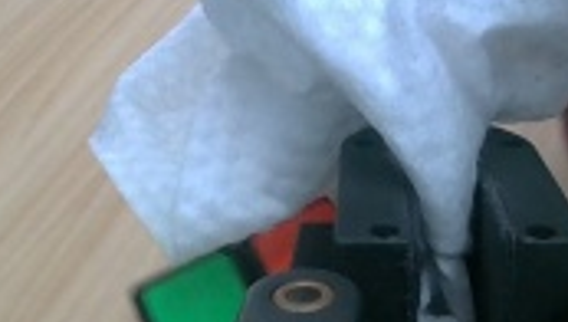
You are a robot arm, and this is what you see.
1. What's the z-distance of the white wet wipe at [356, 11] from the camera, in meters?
0.084 m
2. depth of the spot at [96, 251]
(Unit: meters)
0.272 m
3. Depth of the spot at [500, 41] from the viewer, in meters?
0.085 m
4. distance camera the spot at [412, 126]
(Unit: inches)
3.3 in
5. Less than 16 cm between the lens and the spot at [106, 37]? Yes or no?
no
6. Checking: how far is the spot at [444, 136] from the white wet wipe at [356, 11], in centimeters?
1.8 cm
